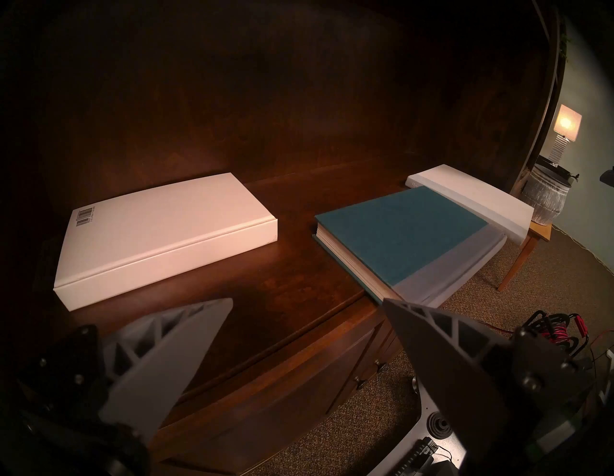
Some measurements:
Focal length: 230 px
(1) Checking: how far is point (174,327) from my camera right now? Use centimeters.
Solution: Along the camera's viewing axis, point (174,327) is 7.9 centimeters out.
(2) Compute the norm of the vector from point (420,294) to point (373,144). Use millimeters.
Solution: The direct distance between point (420,294) and point (373,144) works out to 460 millimeters.
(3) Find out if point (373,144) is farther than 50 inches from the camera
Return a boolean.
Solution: False
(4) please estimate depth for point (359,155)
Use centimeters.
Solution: Point (359,155) is at a depth of 55.3 centimeters.
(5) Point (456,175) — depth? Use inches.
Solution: The distance between the lens and point (456,175) is 19.9 inches.
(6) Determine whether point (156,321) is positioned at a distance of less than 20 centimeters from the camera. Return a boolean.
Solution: True
